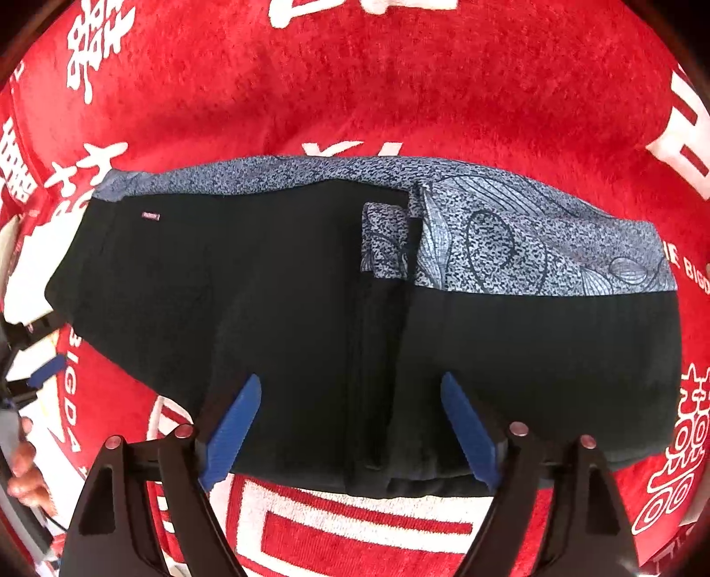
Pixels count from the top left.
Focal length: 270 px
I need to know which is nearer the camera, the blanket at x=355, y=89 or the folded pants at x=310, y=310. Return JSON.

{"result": "folded pants"}

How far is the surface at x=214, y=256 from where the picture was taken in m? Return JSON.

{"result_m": 0.168}

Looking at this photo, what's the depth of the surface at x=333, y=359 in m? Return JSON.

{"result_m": 0.126}

